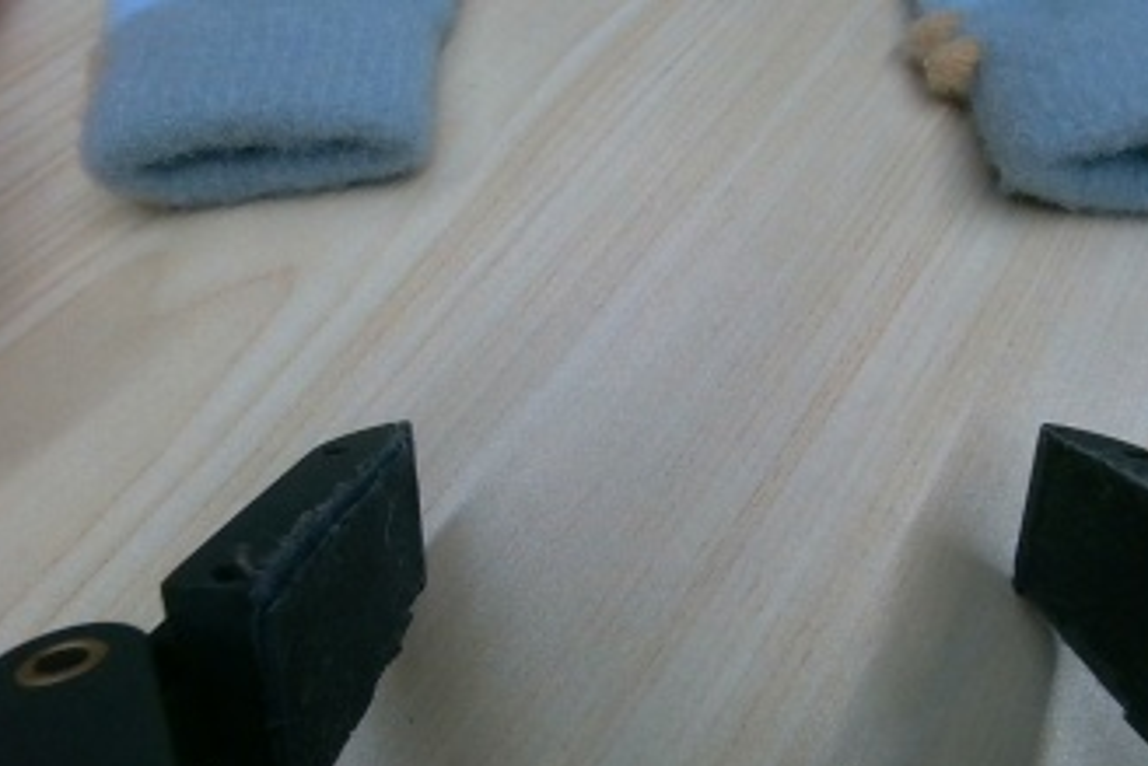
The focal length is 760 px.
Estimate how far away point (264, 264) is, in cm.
12.9
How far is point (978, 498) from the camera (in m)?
0.110
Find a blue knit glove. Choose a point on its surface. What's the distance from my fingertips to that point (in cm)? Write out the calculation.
Where the fingertips would meet: at (719, 470), depth ≈ 11.4 cm
Blue knit glove: at (260, 96), depth ≈ 12.3 cm
Ahead = object depth − fingertip depth = 12.3 − 11.4 = 0.9 cm
Right of the fingertips ≈ -7.4 cm
Down from the fingertips ≈ -6.0 cm
Total distance = √(ahead² + right² + down²) = √(0.9² + (-7.4)² + (-6.0)²) = 9.6 cm
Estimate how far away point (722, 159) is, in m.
0.140
